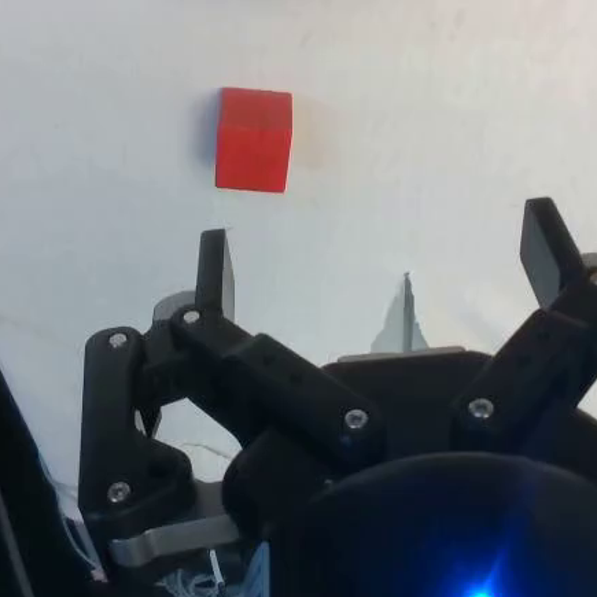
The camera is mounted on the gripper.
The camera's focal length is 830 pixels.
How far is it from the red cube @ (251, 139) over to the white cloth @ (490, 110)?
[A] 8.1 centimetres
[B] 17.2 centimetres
B
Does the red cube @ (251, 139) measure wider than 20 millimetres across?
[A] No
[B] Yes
B
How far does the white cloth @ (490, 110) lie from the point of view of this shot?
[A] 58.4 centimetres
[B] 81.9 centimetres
A
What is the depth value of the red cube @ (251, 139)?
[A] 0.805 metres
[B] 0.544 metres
B
